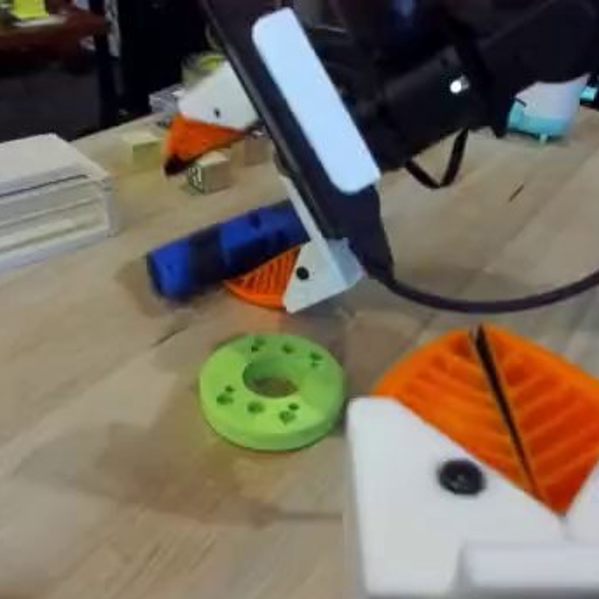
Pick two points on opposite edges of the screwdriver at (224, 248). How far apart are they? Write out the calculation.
Physical size ≈ 4.3 cm
Endpoints: (214, 223), (236, 276)
Size in the image = √((236 - 214)² + (276 - 223)²) = 57 px
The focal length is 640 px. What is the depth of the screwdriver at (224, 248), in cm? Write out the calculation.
Distance from the camera = focal length × physical size / size in the image = 640 × 4.3 / 57 = 48.3 cm
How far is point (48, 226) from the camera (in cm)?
51.6
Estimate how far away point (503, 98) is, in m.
0.364
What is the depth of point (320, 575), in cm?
30.8
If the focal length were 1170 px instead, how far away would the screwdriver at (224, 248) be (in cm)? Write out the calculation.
Distance from the camera = focal length × physical size / size in the image = 1170 × 4.3 / 57 = 88.3 cm
